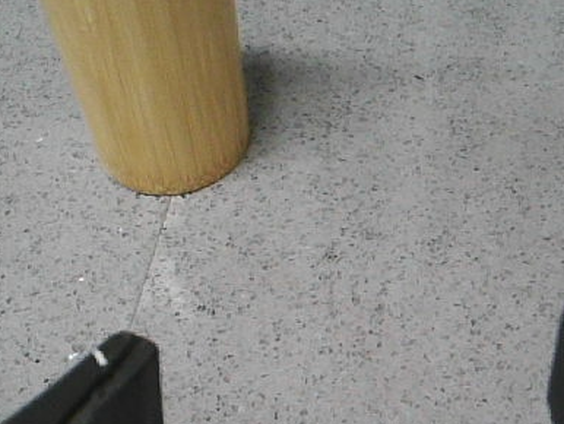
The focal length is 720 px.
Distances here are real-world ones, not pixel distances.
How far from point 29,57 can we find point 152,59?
17.6cm

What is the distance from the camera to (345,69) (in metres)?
0.42

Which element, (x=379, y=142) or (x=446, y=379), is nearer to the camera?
(x=446, y=379)

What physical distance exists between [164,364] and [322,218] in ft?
0.33

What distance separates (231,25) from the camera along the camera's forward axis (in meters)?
0.32

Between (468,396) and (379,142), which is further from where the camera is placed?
(379,142)

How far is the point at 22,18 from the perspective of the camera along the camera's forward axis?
0.47 metres

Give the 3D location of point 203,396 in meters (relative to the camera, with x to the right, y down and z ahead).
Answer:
(-0.032, 0.076, 0.304)

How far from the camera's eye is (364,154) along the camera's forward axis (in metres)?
0.38

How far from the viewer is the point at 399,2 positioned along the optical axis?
46.0 cm

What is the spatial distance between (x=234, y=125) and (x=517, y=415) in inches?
7.38

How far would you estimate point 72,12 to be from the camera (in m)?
0.29

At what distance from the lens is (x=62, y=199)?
0.37m

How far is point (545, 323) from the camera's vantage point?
31.3 centimetres

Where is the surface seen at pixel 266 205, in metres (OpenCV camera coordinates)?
(-0.008, -0.003, 0.363)

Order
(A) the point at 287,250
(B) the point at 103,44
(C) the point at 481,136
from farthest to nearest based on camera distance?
(C) the point at 481,136 > (A) the point at 287,250 > (B) the point at 103,44

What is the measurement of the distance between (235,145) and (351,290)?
0.323 feet

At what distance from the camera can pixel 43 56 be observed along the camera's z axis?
444 mm

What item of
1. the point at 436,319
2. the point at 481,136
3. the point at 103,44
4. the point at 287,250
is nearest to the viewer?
the point at 103,44

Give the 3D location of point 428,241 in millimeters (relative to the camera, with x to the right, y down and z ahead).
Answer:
(71, 15, 343)

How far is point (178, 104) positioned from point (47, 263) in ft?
0.33

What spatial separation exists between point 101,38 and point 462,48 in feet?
0.75
